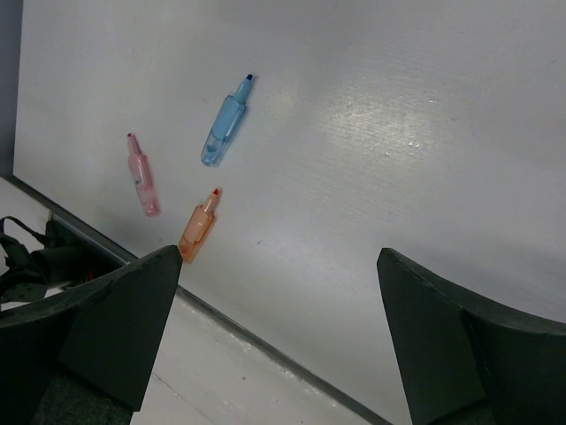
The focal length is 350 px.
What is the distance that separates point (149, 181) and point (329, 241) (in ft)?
0.867

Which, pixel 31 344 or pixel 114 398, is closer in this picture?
pixel 31 344

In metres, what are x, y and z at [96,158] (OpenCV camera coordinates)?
(-0.292, -0.077, 0.519)

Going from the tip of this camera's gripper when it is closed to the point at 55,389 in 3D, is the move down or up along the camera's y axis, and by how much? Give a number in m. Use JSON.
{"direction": "down", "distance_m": 0.019}

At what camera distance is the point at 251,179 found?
38.7cm

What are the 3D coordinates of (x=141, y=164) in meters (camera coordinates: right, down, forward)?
(-0.200, -0.061, 0.461)

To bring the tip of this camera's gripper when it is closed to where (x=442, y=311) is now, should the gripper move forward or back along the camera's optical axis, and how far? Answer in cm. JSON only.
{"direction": "back", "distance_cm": 6.4}

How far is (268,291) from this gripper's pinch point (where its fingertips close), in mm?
255

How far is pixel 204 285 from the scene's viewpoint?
43.9 cm

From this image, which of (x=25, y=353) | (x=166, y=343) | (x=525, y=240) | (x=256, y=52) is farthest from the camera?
(x=166, y=343)

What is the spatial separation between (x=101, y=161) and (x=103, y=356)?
0.496 m

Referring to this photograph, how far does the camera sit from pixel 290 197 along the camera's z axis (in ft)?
1.199

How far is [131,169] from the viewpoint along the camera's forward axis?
0.468m

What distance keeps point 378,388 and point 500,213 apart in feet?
0.663

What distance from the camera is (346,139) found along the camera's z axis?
1.081ft

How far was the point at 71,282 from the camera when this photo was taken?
1.717 feet

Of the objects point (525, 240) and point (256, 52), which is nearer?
point (525, 240)

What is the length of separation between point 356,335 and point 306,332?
57 millimetres

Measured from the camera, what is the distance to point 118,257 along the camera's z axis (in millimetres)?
511

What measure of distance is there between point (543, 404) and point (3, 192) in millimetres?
841

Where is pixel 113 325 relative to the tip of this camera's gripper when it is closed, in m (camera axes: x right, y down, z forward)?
(-0.043, 0.013, -0.054)

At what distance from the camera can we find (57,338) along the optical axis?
0.238 feet

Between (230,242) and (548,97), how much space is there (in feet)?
1.078

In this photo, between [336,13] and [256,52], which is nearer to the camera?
[336,13]

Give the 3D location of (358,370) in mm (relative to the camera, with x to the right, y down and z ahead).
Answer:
(69, 162, 348)

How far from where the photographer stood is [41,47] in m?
0.558

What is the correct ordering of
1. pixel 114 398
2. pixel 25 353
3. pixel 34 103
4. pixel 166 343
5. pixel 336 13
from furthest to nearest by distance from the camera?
pixel 34 103, pixel 166 343, pixel 336 13, pixel 114 398, pixel 25 353
